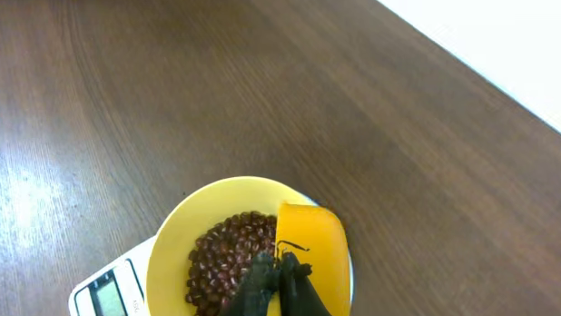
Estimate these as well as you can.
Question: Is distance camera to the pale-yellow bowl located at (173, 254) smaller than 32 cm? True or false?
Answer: true

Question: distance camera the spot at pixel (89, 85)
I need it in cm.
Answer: approximately 39.0 cm

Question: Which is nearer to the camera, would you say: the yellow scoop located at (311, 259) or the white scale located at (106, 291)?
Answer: the yellow scoop

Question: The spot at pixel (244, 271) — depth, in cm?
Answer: approximately 21.0 cm

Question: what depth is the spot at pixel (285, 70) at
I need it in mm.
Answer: approximately 376 mm

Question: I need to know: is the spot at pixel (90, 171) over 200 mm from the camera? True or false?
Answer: true

